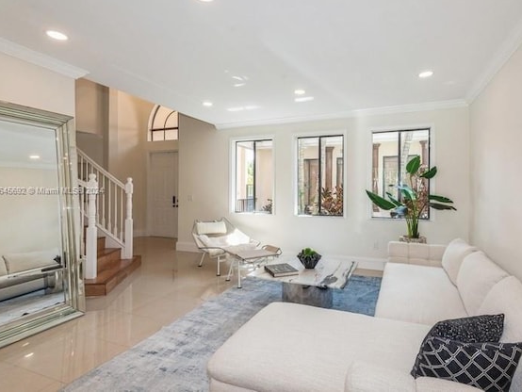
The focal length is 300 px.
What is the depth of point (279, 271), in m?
3.326
